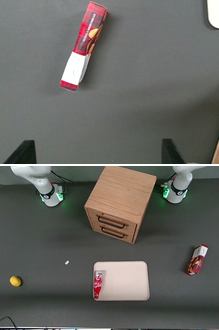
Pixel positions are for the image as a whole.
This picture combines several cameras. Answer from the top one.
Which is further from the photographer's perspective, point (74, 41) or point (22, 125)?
point (22, 125)

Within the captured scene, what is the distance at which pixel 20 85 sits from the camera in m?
0.612

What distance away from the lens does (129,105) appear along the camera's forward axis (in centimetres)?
62.7

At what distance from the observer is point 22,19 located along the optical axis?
573 mm

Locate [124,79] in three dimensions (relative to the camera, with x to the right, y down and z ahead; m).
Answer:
(0.042, -0.007, 0.611)

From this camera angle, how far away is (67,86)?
50.8 cm

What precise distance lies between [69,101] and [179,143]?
35.1 cm

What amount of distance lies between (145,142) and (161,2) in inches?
15.95

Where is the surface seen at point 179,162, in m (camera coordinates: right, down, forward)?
(0.037, 0.043, 0.116)

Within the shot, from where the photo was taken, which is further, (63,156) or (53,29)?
(63,156)

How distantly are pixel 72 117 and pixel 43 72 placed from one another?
15.5 cm

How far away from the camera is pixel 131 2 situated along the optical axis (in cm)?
56.6

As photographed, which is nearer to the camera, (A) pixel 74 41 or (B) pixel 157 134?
(A) pixel 74 41

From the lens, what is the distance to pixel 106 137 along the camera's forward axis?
25.52 inches

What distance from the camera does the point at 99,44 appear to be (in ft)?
1.933

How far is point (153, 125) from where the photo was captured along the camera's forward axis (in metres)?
0.641

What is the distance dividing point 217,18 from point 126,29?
250mm
